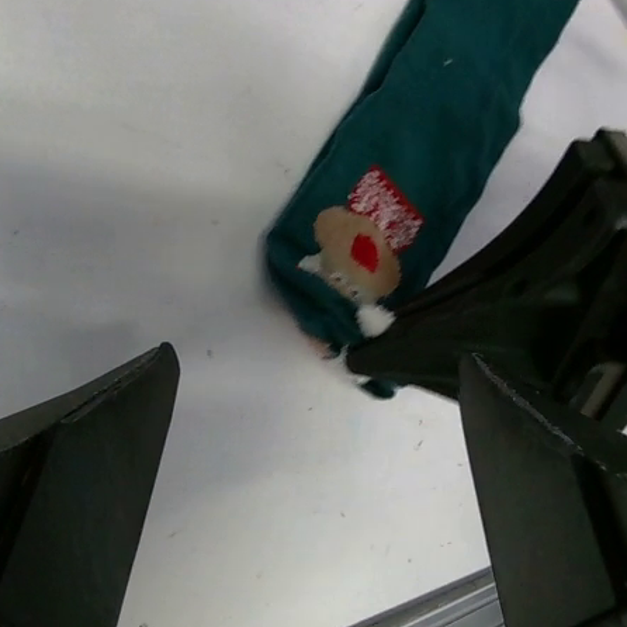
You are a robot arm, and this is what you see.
Q: How far must the arm move sideways so the gripper is aligned with the green sock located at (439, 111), in centimetres? Return JSON. Use signs: + is right.
A: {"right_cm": 5}
Q: Going 10 cm along the direction the fingers point: short of the green sock still? Return JSON.
A: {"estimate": true}
